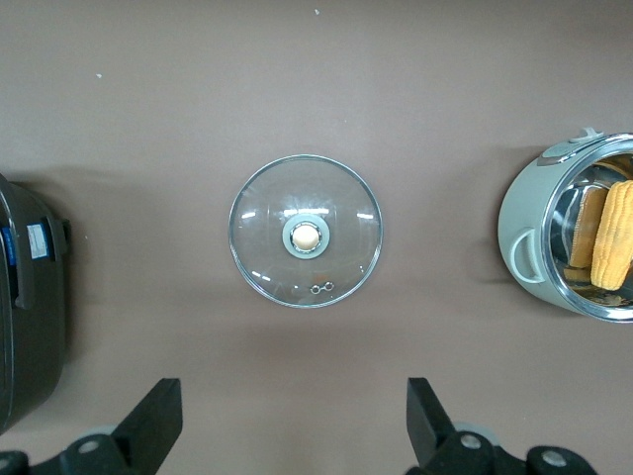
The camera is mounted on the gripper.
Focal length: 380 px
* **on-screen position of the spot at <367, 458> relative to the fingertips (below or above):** below
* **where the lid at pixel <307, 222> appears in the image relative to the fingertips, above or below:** above
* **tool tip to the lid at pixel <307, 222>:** 40 cm
